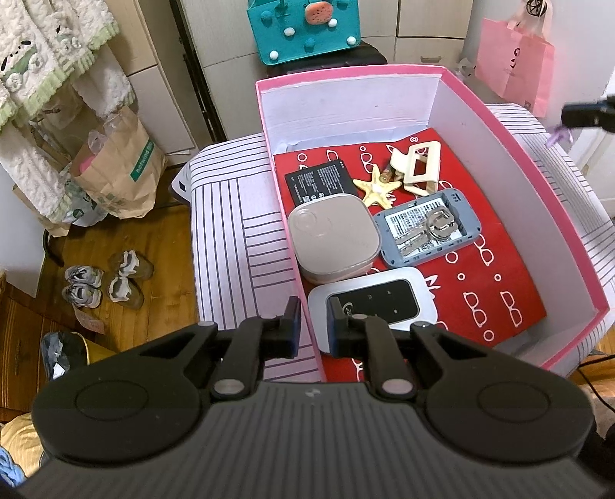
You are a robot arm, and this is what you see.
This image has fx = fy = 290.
- Does the white pocket router near (375, 303) appear closer to the camera than the spot at pixel (484, 22) in this picture?
- Yes
- Who's closer to the camera, the starfish near (377, 188) or the beige rounded case near (333, 236)?
- The beige rounded case
- Depth of the black battery near (319, 180) from the viewer?
- 28.5 centimeters
- The red sheet near (500, 276) is how far from the camera?
- 21.5 centimeters
- What's the camera depth reading for the grey device shell near (471, 217)?
- 23.4 centimeters
- Is the spot at pixel (289, 338) out past 20 centimeters from the camera?
- No
